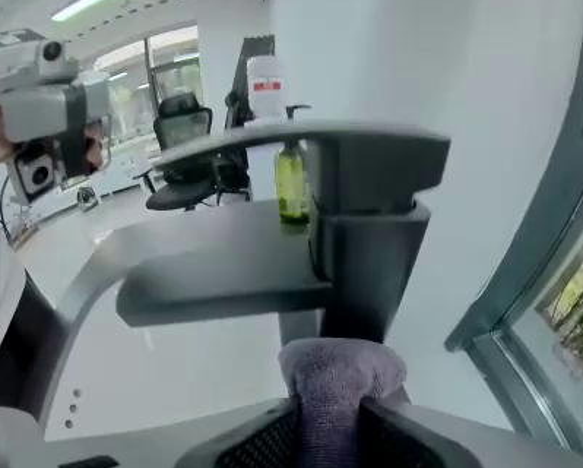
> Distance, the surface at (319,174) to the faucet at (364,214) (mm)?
24 millimeters
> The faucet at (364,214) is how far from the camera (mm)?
75 millimeters
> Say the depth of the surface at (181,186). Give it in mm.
1819 millimeters
